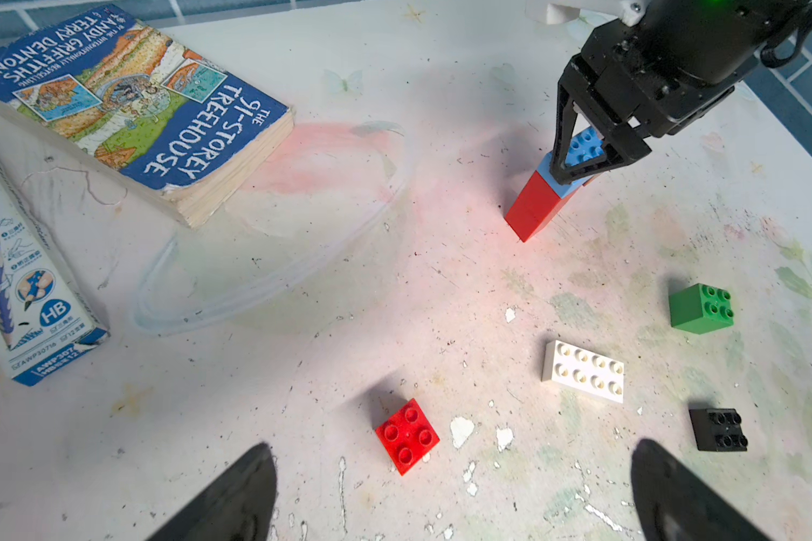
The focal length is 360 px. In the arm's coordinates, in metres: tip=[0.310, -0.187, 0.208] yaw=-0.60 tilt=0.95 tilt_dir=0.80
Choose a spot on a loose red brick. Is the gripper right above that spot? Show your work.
Loose red brick: at (407, 434)
Going straight down, the gripper lands at: (396, 439)
Gap right in the picture ≈ 0.007 m
Gap up in the picture ≈ 0.004 m
Picture right, in the arm's axes = (cos(yaw), sin(yaw)) = (cos(-0.60), sin(-0.60)) = (0.825, -0.565)
Picture up, in the arm's axes = (-sin(yaw), cos(yaw)) = (0.565, 0.825)
Move = gap right × picture right + gap up × picture up = 0.007 × (0.825, -0.565) + 0.004 × (0.565, 0.825) = (0.008, -0.001) m
New position = tip + move = (0.310, -0.187) + (0.008, -0.001) = (0.318, -0.188) m
Length of the move = √(0.008² + (-0.001)²) = 0.008 m
Lined up (within 0.02 m)? 0.008 < 0.02, so yes
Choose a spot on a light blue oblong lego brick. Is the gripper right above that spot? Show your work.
Light blue oblong lego brick: at (582, 149)
Going straight down, the gripper lands at: (396, 439)
Gap right in the picture ≈ 0.108 m
Gap up in the picture ≈ 0.167 m
Picture right, in the arm's axes = (cos(yaw), sin(yaw)) = (cos(-0.60), sin(-0.60)) = (0.825, -0.565)
Picture up, in the arm's axes = (-sin(yaw), cos(yaw)) = (0.565, 0.825)
Move = gap right × picture right + gap up × picture up = 0.108 × (0.825, -0.565) + 0.167 × (0.565, 0.825) = (0.183, 0.077) m
New position = tip + move = (0.310, -0.187) + (0.183, 0.077) = (0.493, -0.110) m
Length of the move = √(0.183² + 0.077²) = 0.199 m
Lined up (within 0.02 m)? 0.199 ≥ 0.02, so no
